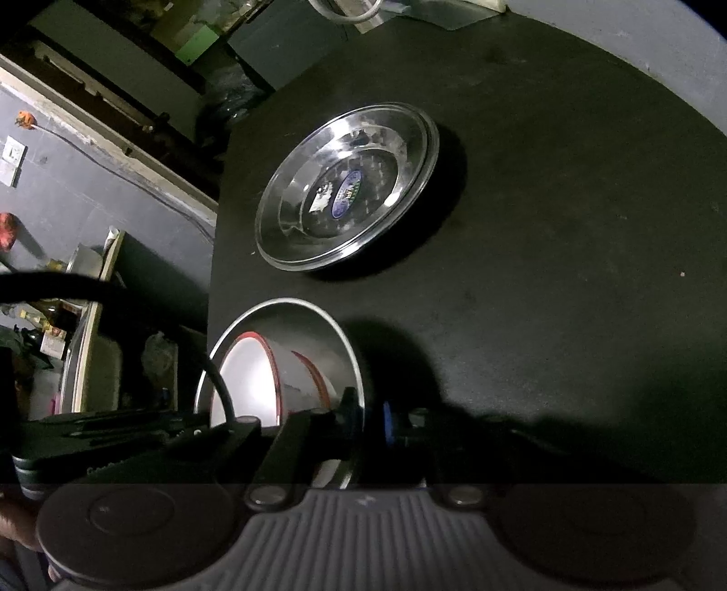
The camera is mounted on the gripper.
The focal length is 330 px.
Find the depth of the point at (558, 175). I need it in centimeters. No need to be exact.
17 centimeters
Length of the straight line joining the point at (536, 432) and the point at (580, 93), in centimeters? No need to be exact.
25 centimeters
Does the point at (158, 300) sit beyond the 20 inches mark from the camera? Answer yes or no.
Yes
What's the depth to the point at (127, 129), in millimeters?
706 millimeters
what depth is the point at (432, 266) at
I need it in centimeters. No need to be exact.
20 centimeters
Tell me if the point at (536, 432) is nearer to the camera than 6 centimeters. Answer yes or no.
No
